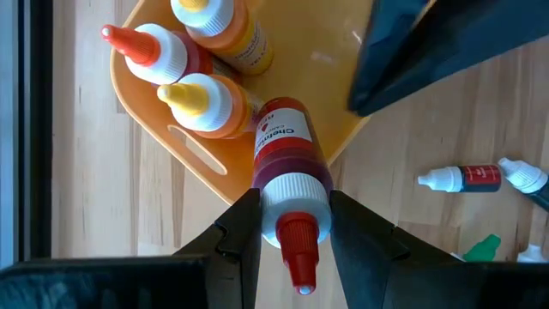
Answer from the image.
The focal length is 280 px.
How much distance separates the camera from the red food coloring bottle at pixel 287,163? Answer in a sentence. The red food coloring bottle at pixel 287,163 has a depth from the camera of 0.109 m.
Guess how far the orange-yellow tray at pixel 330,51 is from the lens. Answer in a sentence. From the lens, the orange-yellow tray at pixel 330,51 is about 0.209 m away.
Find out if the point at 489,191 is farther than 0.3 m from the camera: no
